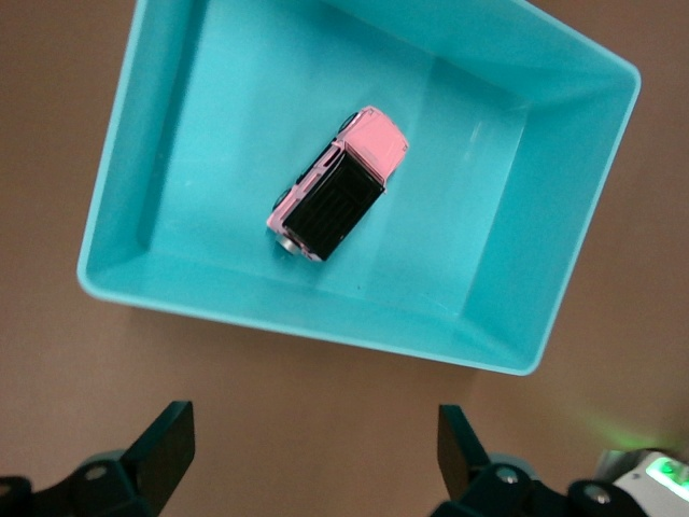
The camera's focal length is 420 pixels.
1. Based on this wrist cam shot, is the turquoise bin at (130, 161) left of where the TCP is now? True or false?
True.
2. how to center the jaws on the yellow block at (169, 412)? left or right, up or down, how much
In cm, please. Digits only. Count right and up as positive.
Not in frame.
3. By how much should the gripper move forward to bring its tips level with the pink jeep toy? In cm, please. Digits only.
15.8
